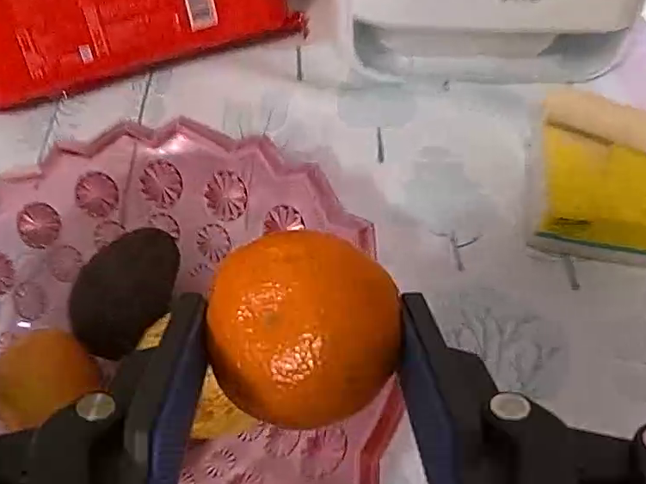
comparing the yellow tissue box at pixel (606, 199) and the small orange at pixel (300, 308), the one that's actually smaller is the small orange.
To place the small orange at pixel (300, 308) at the yellow tissue box at pixel (606, 199), the robot would have to move it horizontally to the right in the image.
the depth move for the small orange at pixel (300, 308) to reach the yellow tissue box at pixel (606, 199), relative to the camera, is farther
